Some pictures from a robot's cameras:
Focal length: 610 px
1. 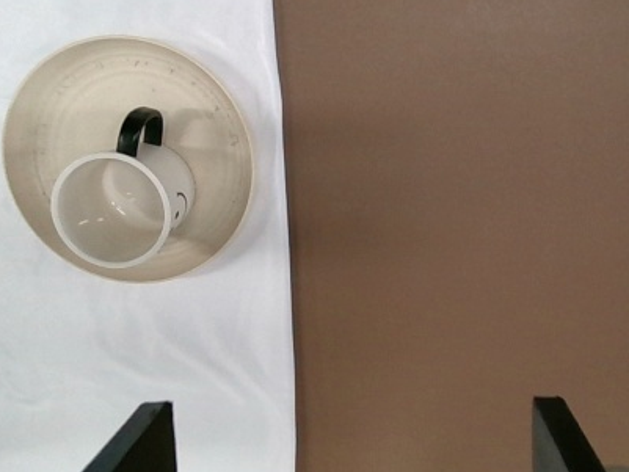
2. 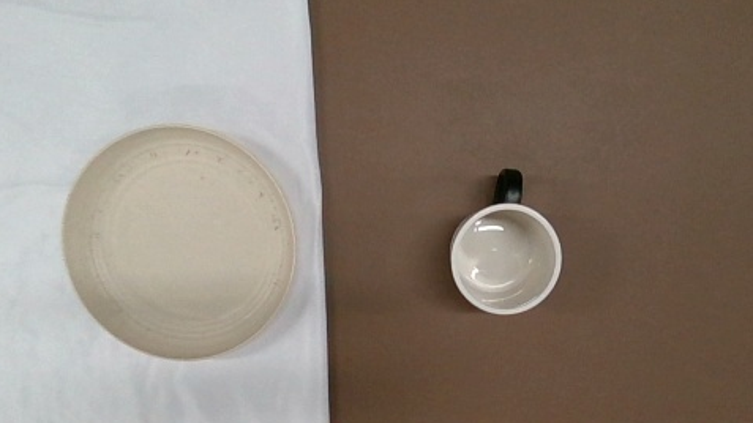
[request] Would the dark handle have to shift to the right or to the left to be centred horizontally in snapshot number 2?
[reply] left
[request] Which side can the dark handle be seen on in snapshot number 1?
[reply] left
